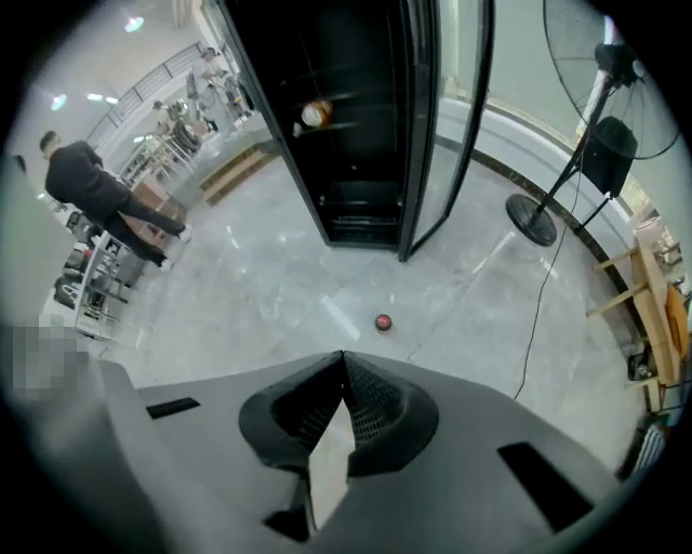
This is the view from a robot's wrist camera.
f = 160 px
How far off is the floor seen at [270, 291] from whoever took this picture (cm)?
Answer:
80.2 cm
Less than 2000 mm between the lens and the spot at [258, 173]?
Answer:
yep
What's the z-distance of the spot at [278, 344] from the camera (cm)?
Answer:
67.6 cm
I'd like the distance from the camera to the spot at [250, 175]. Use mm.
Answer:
1467 mm
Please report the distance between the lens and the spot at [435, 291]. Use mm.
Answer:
644 mm
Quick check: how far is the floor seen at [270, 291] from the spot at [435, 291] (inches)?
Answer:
30.9 in
